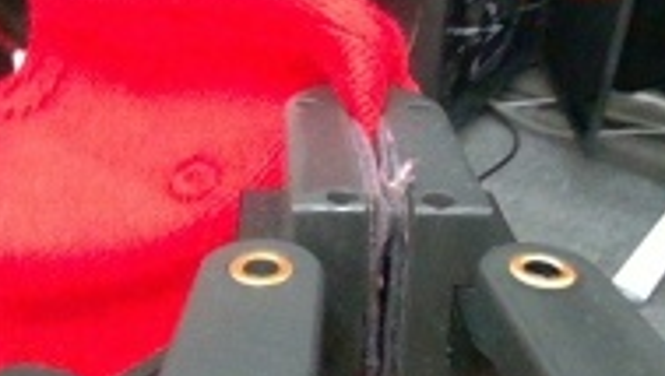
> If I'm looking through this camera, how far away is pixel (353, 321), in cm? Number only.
8.5
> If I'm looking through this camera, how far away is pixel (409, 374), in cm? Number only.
8.8
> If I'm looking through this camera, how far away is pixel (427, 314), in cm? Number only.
8.6
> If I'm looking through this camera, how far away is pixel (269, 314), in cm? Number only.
6.7
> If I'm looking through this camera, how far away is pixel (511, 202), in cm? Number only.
181.6
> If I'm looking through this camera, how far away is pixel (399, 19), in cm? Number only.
173.3
